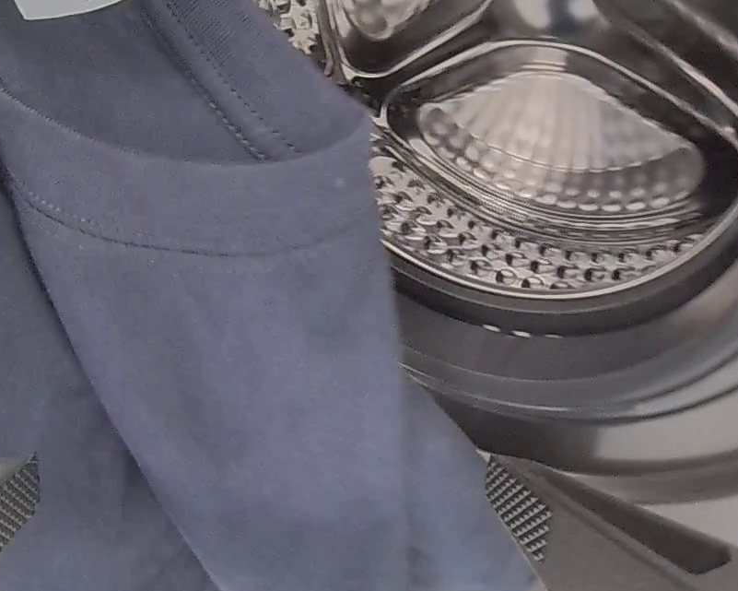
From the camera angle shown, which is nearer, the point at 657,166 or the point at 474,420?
the point at 474,420

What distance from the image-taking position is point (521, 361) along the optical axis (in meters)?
0.269

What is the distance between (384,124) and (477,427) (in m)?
0.374

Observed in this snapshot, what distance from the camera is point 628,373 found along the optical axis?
210mm

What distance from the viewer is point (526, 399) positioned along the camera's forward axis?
0.842 ft

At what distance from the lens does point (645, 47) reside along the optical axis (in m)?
0.348

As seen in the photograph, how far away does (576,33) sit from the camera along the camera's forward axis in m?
0.372

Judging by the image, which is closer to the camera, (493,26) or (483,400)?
(483,400)

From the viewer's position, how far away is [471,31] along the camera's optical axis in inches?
16.40

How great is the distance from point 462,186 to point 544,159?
0.091m

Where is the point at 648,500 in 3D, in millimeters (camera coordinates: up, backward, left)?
(-113, -246, -155)

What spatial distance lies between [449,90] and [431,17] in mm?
81

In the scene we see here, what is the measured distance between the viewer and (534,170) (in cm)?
46.9

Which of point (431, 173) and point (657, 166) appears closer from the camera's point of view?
point (657, 166)

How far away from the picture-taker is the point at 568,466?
27.3cm

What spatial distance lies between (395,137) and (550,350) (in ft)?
1.172

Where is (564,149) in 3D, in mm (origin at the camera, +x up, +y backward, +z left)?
(134, -449, -193)

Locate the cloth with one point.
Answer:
(158,254)
